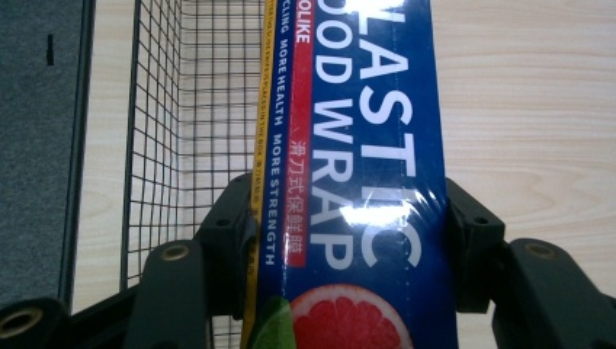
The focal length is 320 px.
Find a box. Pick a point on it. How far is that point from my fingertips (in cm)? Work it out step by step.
Where the fingertips would meet: pixel (335, 195), depth ≈ 11.4 cm
Box: pixel (356, 146), depth ≈ 8.3 cm
Ahead = object depth - fingertip depth = 8.3 - 11.4 = -3.1 cm
Right of the fingertips ≈ 0.3 cm
Down from the fingertips ≈ -1.5 cm
Straight-line distance = √(ahead² + right² + down²) = √((-3.1)² + 0.3² + (-1.5)²) = 3.5 cm
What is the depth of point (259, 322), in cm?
7.0
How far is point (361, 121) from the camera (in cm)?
8.5
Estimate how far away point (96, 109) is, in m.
0.245
